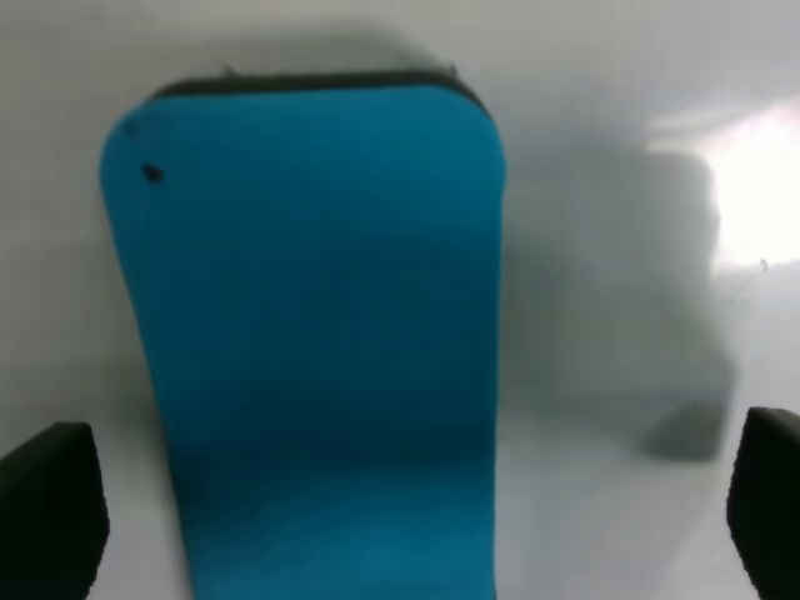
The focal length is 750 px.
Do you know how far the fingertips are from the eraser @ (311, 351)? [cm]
3.1 cm
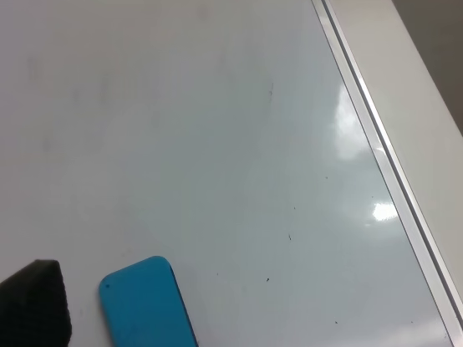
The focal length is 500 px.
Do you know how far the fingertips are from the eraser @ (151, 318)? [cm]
24.5 cm
